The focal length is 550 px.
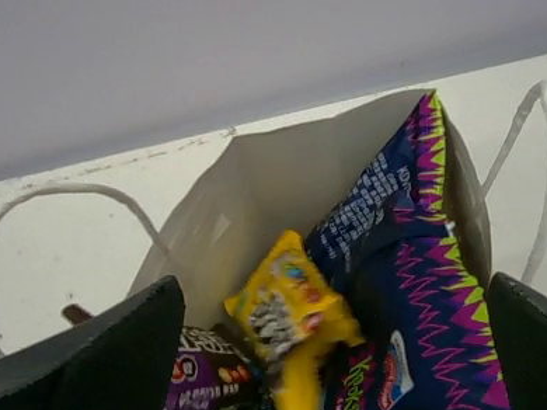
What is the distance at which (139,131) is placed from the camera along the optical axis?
2.163ft

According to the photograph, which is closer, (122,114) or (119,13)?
(119,13)

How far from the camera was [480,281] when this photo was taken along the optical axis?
23.4 cm

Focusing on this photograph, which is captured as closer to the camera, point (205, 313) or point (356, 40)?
point (205, 313)

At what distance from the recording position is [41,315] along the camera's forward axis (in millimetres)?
568

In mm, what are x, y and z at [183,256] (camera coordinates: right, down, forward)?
(-44, 26, 283)

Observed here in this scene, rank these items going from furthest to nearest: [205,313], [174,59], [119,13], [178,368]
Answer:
1. [174,59]
2. [119,13]
3. [205,313]
4. [178,368]

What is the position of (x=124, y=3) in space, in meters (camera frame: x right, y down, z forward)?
(-0.134, -0.183, 0.521)

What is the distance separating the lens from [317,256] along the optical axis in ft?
1.046

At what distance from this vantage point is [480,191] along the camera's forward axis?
25.8 cm

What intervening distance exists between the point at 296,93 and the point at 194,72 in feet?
0.401

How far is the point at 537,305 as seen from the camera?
11.1 cm

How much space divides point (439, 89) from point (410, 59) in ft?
0.168

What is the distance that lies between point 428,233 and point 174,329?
13.5cm

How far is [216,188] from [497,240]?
0.339 m

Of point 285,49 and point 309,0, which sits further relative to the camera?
point 285,49

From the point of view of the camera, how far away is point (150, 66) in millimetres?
586

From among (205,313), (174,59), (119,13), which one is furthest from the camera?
(174,59)

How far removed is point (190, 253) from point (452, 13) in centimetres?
45.5

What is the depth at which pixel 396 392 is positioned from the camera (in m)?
0.203

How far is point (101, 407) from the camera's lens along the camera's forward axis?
10.2 centimetres

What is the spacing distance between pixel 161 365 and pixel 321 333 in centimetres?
12.8

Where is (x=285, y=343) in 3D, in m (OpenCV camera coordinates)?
(0.006, 0.065, 0.259)
